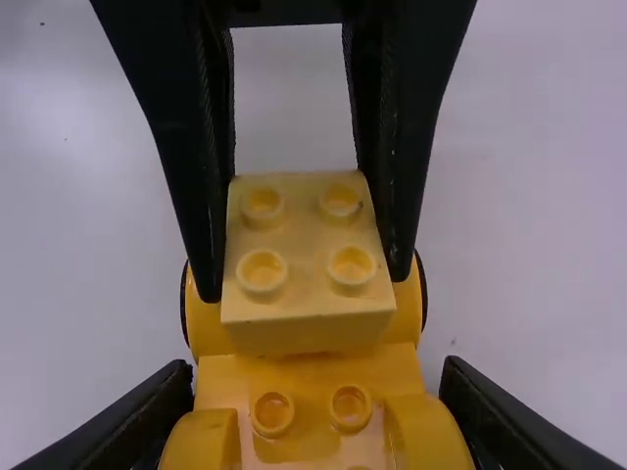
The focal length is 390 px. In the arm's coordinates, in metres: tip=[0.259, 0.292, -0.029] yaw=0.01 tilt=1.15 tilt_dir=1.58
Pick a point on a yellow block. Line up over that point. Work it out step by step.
Yellow block: pixel (308, 284)
Going straight down, the gripper lands at: (317, 380)
Offset right in the picture ≈ -0.002 m
Offset up in the picture ≈ 0.007 m
Picture right, in the arm's axes = (cos(yaw), sin(yaw)) = (cos(0.01), sin(0.01)) = (1.000, 0.010)
Picture up, in the arm's axes = (-sin(yaw), cos(yaw)) = (-0.010, 1.000)
Move = offset right · picture right + offset up · picture up = -0.002 · (1.000, 0.010) + 0.007 · (-0.010, 1.000) = (-0.002, 0.007) m
New position = tip + move = (0.259, 0.292) + (-0.002, 0.007) = (0.257, 0.299) m
Distance to move = √((-0.002)² + 0.007²) = 0.007 m
Already lined up (within 0.02 m)? 0.007 < 0.02, so yes
